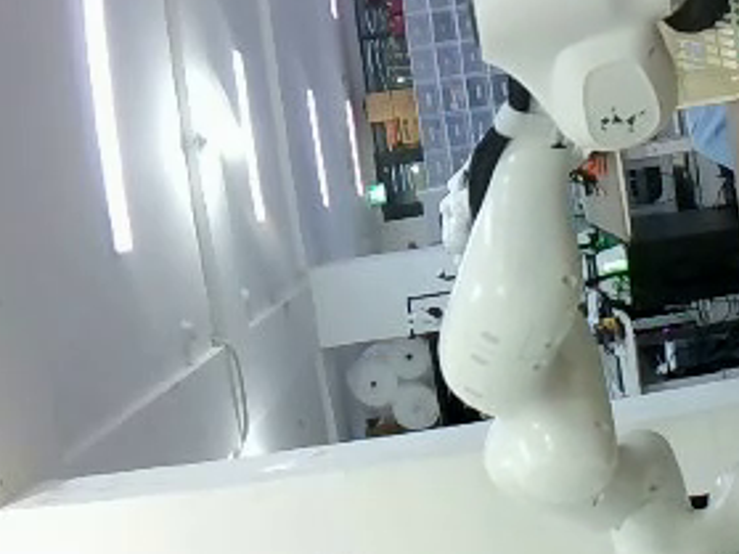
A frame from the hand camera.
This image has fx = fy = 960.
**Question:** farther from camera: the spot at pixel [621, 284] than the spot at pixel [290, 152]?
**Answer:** No.

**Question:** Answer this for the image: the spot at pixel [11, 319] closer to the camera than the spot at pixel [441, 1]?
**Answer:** Yes.

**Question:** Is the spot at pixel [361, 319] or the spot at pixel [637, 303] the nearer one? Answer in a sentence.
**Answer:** Comparing the spot at pixel [361, 319] and the spot at pixel [637, 303], the smaller distance from the camera belongs to the spot at pixel [637, 303].

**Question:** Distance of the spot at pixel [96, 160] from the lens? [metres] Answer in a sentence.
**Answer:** The distance between the lens and the spot at pixel [96, 160] is 3.4 m.

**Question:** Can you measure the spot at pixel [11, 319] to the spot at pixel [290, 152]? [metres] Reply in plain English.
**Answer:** Straight-line distance, the spot at pixel [11, 319] to the spot at pixel [290, 152]: 3.4 m.

